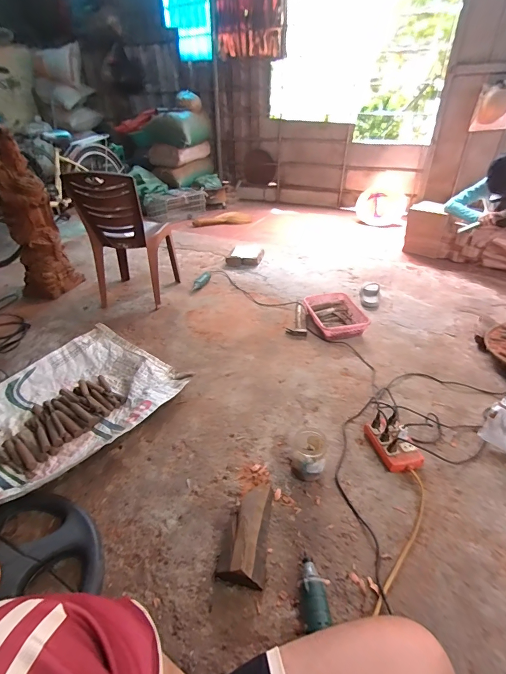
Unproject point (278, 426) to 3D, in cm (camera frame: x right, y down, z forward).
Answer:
(8.2, 29.1, 111.2)

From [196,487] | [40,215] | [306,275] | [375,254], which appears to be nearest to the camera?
[196,487]

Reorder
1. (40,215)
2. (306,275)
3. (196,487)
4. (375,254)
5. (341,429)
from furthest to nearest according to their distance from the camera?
(375,254)
(306,275)
(40,215)
(341,429)
(196,487)

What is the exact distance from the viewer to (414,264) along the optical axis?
216.8 centimetres

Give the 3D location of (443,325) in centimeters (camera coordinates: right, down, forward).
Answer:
(87.8, -5.4, 157.8)

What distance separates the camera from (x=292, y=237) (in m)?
2.485

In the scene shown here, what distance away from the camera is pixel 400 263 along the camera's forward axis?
2.190m

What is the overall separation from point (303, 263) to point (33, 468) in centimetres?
171.3

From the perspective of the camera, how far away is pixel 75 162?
2352 millimetres

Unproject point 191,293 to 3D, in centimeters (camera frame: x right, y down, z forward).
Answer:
(-33.9, -24.2, 190.0)

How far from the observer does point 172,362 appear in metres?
1.376

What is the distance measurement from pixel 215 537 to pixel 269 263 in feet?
5.353

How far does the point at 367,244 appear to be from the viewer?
94.77 inches

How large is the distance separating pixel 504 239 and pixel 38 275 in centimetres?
251.0

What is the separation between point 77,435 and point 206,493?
43.4cm

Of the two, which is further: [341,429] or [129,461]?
[341,429]

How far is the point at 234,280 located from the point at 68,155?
1.484 meters

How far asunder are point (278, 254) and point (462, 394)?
4.570 ft

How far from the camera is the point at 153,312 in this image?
1.726m

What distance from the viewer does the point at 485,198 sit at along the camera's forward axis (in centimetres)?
193.2

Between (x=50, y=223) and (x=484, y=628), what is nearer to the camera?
(x=484, y=628)

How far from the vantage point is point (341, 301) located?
1665 mm
